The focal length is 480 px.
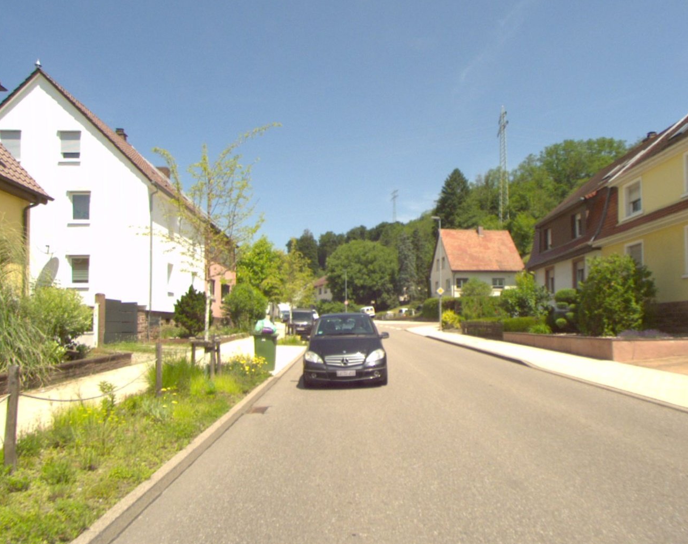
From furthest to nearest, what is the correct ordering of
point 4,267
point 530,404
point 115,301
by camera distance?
point 115,301, point 4,267, point 530,404

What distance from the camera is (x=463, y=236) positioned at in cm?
5951

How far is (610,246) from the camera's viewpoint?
20351 mm

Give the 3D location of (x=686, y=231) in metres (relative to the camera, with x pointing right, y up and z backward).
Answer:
(11.22, 1.27, -15.77)

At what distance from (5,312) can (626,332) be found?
1669 cm

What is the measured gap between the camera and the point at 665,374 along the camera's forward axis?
10657 mm

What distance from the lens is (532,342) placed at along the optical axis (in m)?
17.7

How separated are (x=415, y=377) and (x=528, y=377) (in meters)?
2.75

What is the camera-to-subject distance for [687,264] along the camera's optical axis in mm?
15627

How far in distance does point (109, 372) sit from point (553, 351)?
13333mm

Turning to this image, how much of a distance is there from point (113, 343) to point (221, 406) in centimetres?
1231

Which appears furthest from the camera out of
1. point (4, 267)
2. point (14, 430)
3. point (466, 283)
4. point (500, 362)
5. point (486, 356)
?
point (466, 283)

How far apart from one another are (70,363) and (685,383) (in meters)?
13.5

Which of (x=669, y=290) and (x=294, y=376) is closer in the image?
(x=294, y=376)

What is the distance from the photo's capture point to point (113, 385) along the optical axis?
10.3m

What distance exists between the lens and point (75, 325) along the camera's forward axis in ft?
36.6

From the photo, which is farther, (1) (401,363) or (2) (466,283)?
(2) (466,283)

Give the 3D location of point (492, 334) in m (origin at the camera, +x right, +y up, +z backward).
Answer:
(7.19, -3.06, -22.86)

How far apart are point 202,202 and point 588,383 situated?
29.0 feet

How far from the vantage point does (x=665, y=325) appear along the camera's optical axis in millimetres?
16513

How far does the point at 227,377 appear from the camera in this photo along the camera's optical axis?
10.1 meters

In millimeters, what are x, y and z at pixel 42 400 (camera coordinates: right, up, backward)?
(-5302, -2285, -8459)

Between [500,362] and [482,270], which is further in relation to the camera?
[482,270]
